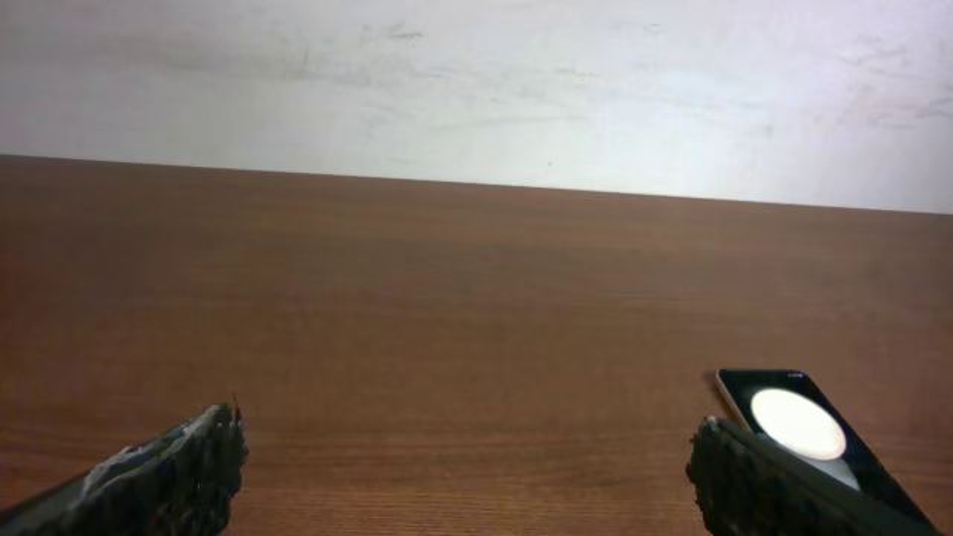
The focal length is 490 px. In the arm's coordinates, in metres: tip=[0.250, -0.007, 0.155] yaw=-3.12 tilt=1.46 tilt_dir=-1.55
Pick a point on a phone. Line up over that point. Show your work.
Phone: at (776, 399)
Where the gripper would land: below the picture
Error right in the picture ≈ 0.220 m
Error up in the picture ≈ 0.172 m
Picture right, in the arm's axes = (cos(yaw), sin(yaw)) = (cos(-3.12), sin(-3.12)) = (-1.000, -0.022)
Picture up, in the arm's axes = (-sin(yaw), cos(yaw)) = (0.022, -1.000)
Move = error right × picture right + error up × picture up = 0.220 × (-1.000, -0.022) + 0.172 × (0.022, -1.000) = (-0.216, -0.177) m
New position = tip + move = (0.250, -0.007) + (-0.216, -0.177) = (0.034, -0.184) m
Length of the move = √((-0.216)² + (-0.177)²) = 0.279 m
Already lined up (within 0.02 m)? 0.279 ≥ 0.02, so no
